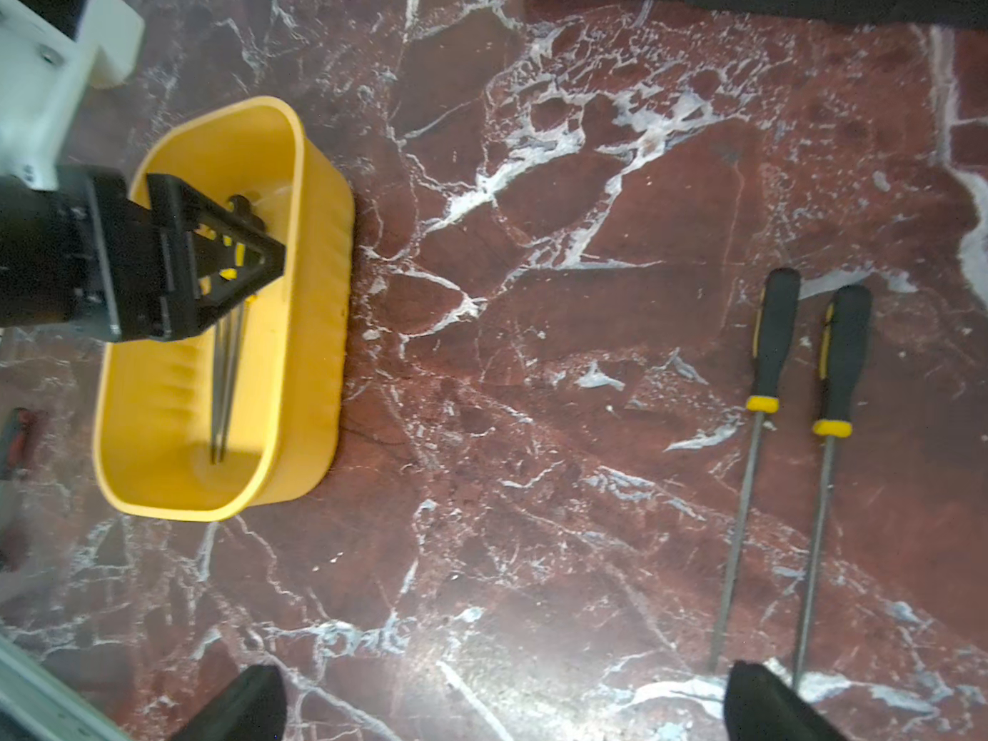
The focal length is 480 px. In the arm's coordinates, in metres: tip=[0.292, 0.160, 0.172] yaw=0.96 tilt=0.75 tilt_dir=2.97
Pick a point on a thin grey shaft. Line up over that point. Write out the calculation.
Thin grey shaft: at (759, 415)
Spot straight below the gripper: (621, 587)
Error right in the image ≈ 0.067 m
Error up in the image ≈ 0.076 m
Image right, in the arm's axes = (cos(yaw), sin(yaw)) = (cos(0.96), sin(0.96)) = (0.574, 0.819)
Image up, in the arm's axes = (-sin(yaw), cos(yaw)) = (-0.819, 0.574)
Move = error right × image right + error up × image up = 0.067 × (0.574, 0.819) + 0.076 × (-0.819, 0.574) = (-0.024, 0.098) m
Target = tip + move = (0.292, 0.160) + (-0.024, 0.098) = (0.268, 0.258) m
Length of the move = √((-0.024)² + 0.098²) = 0.101 m
Lined up already (within 0.02 m)? 0.101 ≥ 0.02, so no
